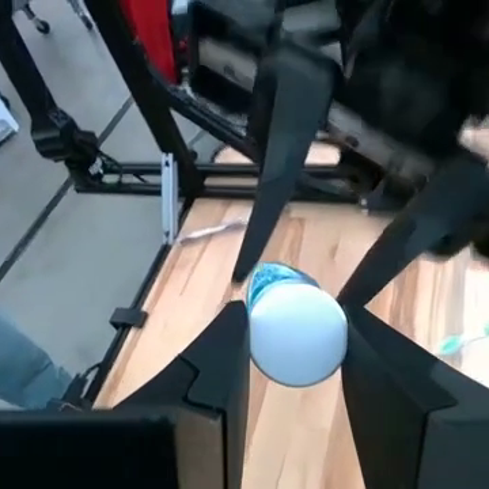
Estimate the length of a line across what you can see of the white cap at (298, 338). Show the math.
Real span ≈ 2.3 cm
Edge pixels: (298, 283), (298, 386)
Span in pixels = 386 - 283 = 103 px
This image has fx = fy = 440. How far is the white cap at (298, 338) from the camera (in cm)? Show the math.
Distance from the camera = focal length × real span / span in pixels = 440 × 2.3 / 103 = 9.8 cm
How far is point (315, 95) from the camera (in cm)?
15.9
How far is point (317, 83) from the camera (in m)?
0.158
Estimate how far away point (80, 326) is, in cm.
185.8
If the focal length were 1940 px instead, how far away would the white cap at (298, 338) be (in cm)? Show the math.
Distance from the camera = focal length × real span / span in pixels = 1940 × 2.3 / 103 = 43.3 cm
